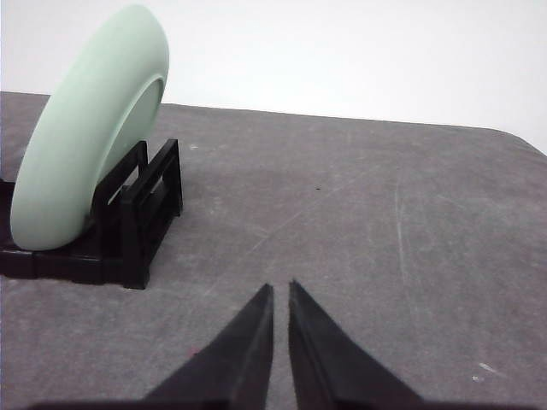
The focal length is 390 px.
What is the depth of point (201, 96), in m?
0.701
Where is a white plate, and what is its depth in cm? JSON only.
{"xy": [101, 110], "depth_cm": 22.4}
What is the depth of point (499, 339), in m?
0.281
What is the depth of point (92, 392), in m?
0.223
